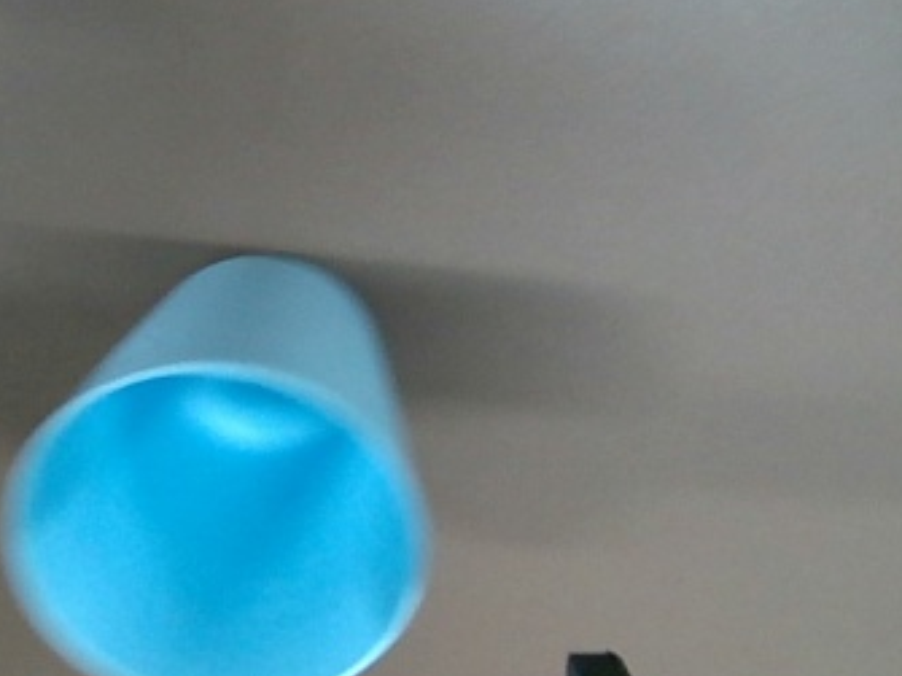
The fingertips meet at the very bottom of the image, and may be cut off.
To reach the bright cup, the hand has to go left.
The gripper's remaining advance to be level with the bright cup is 3 inches.
